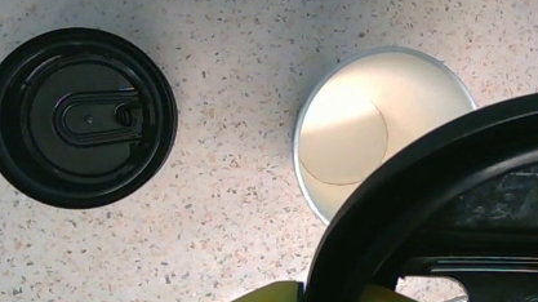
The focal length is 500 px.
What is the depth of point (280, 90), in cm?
32.1
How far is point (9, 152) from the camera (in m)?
0.242
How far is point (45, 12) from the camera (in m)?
0.296
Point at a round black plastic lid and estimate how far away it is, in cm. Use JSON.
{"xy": [78, 106], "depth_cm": 26.2}
